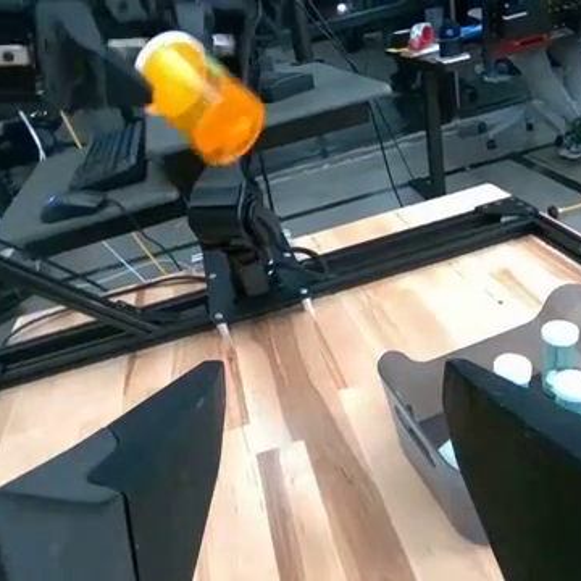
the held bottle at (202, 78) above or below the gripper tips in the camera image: above
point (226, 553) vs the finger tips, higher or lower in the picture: lower
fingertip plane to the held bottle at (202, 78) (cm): 19
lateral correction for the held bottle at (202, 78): left
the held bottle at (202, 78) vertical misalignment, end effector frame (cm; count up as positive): 6
